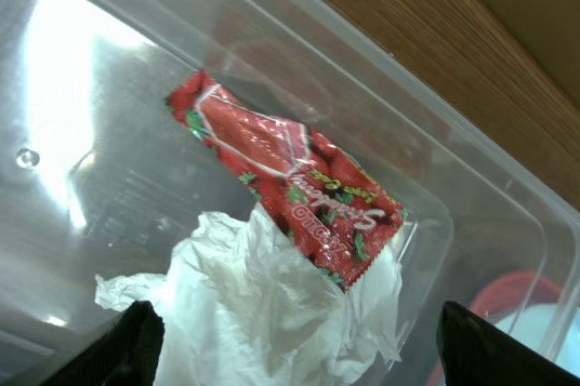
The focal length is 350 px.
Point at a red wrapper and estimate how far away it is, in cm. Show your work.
Pixel: (327, 204)
Endpoints: (192, 77), (377, 254)
Size in the image = sqrt((377 - 192)**2 + (254 - 77)**2) = 256 px
Real size ~ 13.5 cm
Depth = focal length * real size / size in the image = 350 * 13.5 / 256 = 18.5 cm
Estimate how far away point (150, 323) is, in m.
0.09
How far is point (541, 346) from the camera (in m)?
0.27
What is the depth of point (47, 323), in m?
0.18
